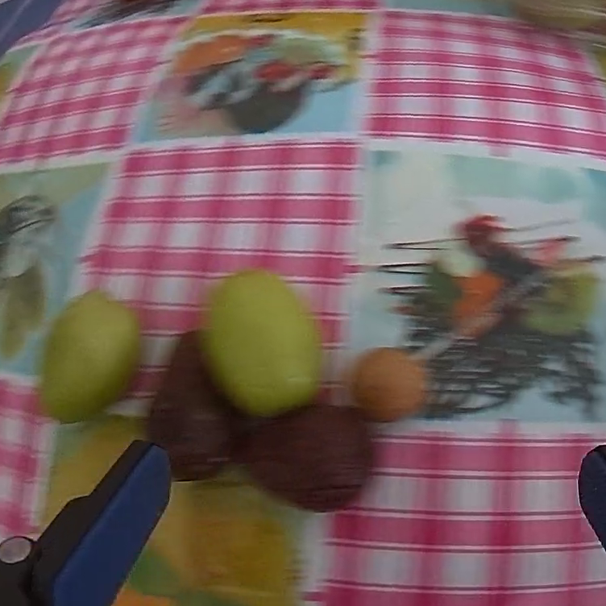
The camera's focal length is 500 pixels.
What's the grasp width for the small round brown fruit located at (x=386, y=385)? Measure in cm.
2.4
